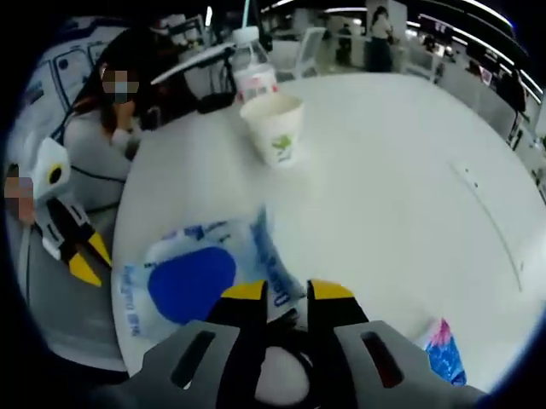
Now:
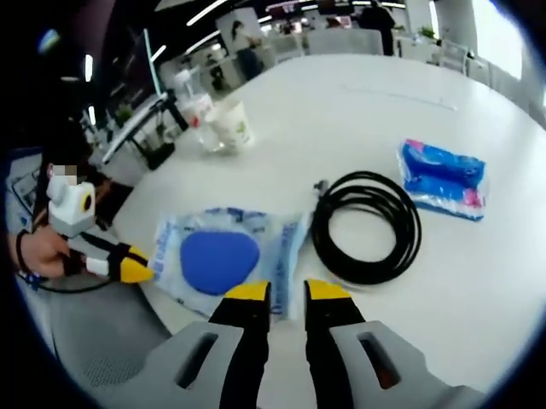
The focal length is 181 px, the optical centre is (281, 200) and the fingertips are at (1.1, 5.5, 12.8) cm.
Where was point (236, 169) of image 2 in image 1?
[255, 186]
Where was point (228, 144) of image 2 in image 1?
[259, 151]
